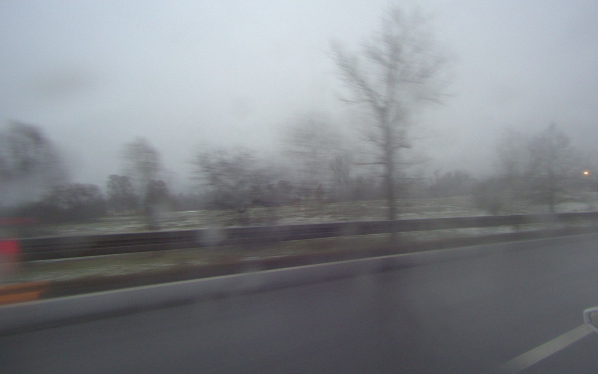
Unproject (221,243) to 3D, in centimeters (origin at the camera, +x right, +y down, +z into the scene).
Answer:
(-143, 93, 552)

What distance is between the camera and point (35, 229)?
1.81 meters

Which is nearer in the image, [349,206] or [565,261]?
[565,261]

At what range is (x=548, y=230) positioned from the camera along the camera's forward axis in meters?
11.6

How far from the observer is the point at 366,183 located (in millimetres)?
12898

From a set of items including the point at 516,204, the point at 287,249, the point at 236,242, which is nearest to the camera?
the point at 236,242

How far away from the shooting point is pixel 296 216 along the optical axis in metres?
13.8

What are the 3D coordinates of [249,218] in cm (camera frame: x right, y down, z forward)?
(-558, 308, 3328)

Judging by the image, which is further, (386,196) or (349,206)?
(386,196)

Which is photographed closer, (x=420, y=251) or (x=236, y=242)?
(x=236, y=242)

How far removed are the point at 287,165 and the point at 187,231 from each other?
325 inches

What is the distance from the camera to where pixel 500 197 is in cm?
1975

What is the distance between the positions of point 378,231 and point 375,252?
19.2 inches

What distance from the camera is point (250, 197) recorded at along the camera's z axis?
1391 inches

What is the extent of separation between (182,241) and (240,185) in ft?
89.8

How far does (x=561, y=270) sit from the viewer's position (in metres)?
5.84

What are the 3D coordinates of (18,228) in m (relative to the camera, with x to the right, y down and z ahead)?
(-1.63, 0.22, 1.77)

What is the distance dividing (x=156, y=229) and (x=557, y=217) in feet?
45.0

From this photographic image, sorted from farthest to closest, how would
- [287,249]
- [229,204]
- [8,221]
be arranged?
[229,204], [287,249], [8,221]

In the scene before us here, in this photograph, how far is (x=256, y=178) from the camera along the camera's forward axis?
3262 centimetres

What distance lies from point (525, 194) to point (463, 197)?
1523 cm

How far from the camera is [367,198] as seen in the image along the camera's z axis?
1338cm

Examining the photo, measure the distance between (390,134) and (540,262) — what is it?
23.4m
